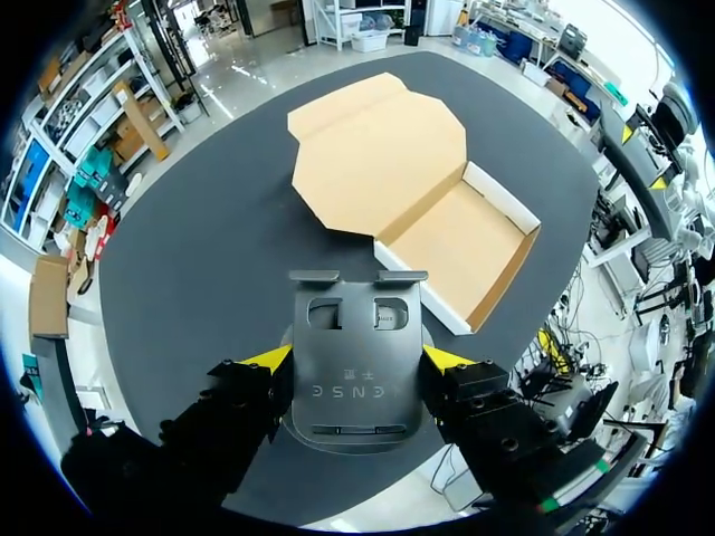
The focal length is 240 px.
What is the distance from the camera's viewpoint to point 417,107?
0.271 m

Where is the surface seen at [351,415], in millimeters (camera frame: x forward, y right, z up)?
(82, -3, -63)

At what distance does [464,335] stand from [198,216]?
431 millimetres

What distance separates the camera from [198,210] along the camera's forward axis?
325mm

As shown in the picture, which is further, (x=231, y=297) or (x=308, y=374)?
(x=231, y=297)

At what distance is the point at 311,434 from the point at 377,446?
0.030 meters

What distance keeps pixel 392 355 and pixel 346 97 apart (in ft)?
0.951

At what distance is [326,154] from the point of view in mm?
236

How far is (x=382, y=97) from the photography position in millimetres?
260

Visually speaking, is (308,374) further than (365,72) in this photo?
No

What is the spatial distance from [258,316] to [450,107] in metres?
0.528

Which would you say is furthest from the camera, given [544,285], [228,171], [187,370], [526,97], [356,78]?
[526,97]

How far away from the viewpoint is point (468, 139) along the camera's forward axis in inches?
14.29

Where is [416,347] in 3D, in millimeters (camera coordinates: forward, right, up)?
(93, 24, -36)

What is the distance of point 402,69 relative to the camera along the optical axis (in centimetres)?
46.6

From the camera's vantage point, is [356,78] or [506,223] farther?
[356,78]

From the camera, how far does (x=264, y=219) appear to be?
0.312m

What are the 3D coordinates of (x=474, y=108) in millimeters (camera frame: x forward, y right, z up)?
(403, 258, 346)

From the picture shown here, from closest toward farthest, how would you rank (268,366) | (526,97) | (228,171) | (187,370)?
(268,366) < (187,370) < (228,171) < (526,97)

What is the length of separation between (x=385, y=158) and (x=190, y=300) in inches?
12.88

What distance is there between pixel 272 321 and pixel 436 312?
192 millimetres

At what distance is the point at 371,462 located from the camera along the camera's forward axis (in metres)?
0.204

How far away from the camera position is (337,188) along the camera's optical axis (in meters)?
0.239
